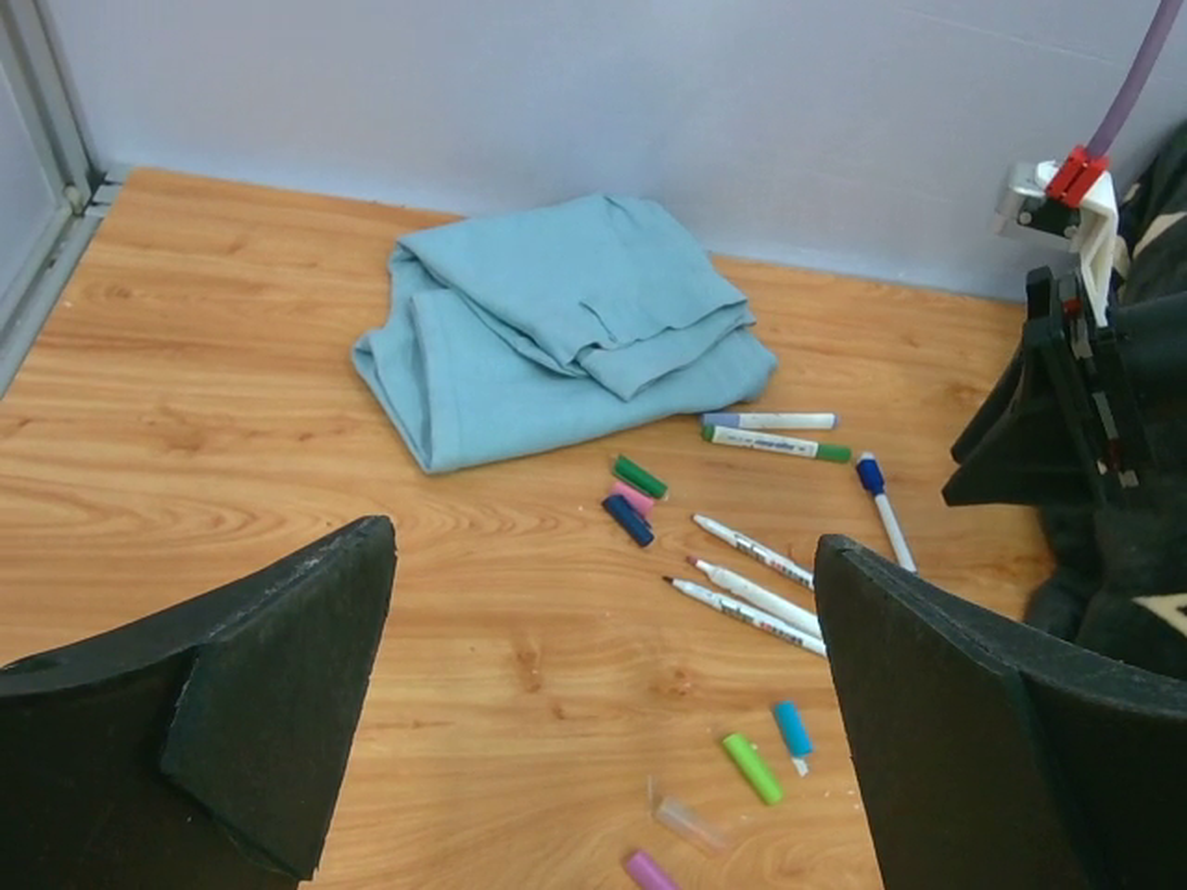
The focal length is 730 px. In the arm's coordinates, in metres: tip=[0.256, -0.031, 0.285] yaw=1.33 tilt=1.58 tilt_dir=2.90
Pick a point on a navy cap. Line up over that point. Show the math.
Navy cap: at (627, 521)
Spot straight below the gripper: (477, 843)
Gap right in the picture ≈ 0.073 m
Gap up in the picture ≈ 0.198 m
Picture right, in the arm's axes = (cos(yaw), sin(yaw)) = (cos(1.33), sin(1.33)) = (0.238, 0.971)
Picture up, in the arm's axes = (-sin(yaw), cos(yaw)) = (-0.971, 0.238)
Move = gap right × picture right + gap up × picture up = 0.073 × (0.238, 0.971) + 0.198 × (-0.971, 0.238) = (-0.175, 0.118) m
Target = tip + move = (0.256, -0.031) + (-0.175, 0.118) = (0.081, 0.087) m
Length of the move = √((-0.175)² + 0.118²) = 0.211 m
Lined up before moving (within 0.02 m)? 0.211 ≥ 0.02, so no
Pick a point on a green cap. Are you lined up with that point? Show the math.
Green cap: at (640, 475)
Spot straight below the gripper: (477, 843)
Gap right in the picture ≈ 0.082 m
Gap up in the picture ≈ 0.237 m
Picture right, in the arm's axes = (cos(yaw), sin(yaw)) = (cos(1.33), sin(1.33)) = (0.238, 0.971)
Picture up, in the arm's axes = (-sin(yaw), cos(yaw)) = (-0.971, 0.238)
Move = gap right × picture right + gap up × picture up = 0.082 × (0.238, 0.971) + 0.237 × (-0.971, 0.238) = (-0.211, 0.136) m
Target = tip + move = (0.256, -0.031) + (-0.211, 0.136) = (0.045, 0.105) m
Length of the move = √((-0.211)² + 0.136²) = 0.251 m
Lined up (within 0.02 m)? 0.251 ≥ 0.02, so no
